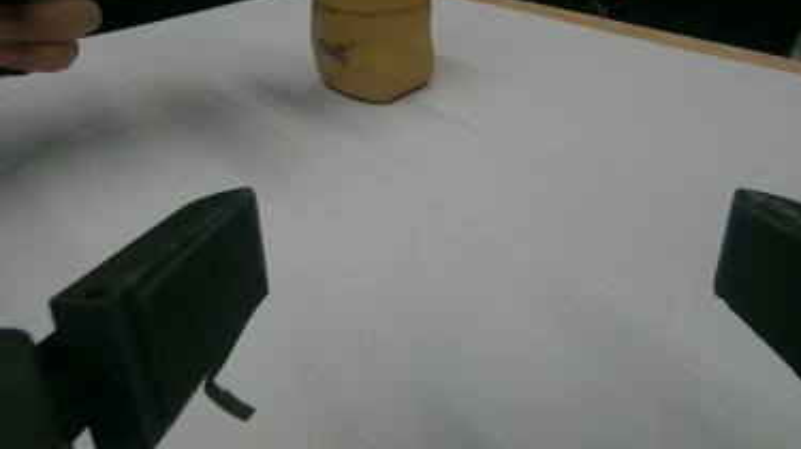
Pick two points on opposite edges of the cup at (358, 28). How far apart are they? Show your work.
True size ≈ 7.8 cm
Opposite edges: (310, 28), (430, 28)
Size in pixels = 430 - 310 = 120 px
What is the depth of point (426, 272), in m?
0.186
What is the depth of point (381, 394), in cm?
14.5
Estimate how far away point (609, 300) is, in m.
0.174
